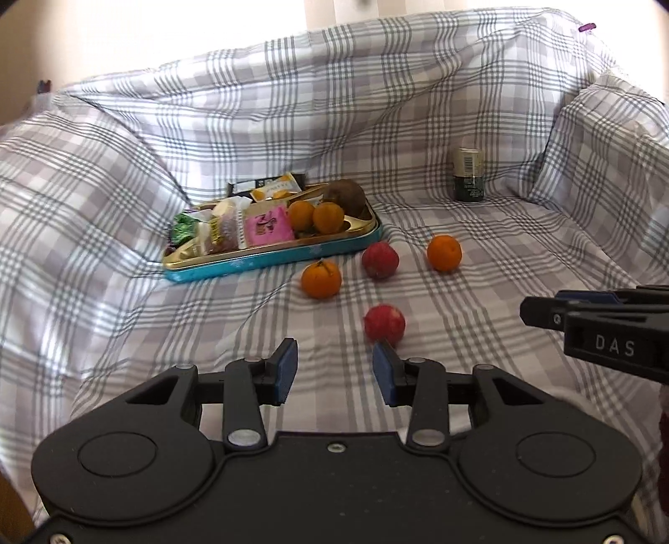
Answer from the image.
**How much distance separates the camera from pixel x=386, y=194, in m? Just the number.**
0.555

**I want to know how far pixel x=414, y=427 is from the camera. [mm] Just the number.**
64

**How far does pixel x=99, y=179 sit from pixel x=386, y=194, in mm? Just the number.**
493

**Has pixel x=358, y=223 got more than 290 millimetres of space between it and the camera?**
yes

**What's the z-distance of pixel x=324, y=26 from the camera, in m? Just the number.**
0.424

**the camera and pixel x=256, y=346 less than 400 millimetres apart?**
yes

